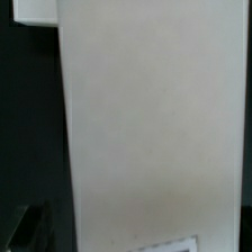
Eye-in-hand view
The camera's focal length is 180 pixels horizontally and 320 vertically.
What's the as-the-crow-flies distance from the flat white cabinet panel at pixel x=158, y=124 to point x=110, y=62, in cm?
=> 1.7 centimetres
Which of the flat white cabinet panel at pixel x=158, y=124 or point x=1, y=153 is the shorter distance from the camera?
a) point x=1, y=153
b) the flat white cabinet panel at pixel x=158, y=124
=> b
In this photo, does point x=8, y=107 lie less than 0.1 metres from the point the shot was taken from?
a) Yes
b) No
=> b
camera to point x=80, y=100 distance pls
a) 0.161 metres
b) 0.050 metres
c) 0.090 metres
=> b
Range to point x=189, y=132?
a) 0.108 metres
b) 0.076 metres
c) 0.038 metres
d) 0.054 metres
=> d
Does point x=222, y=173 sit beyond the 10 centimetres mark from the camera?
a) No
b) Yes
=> a
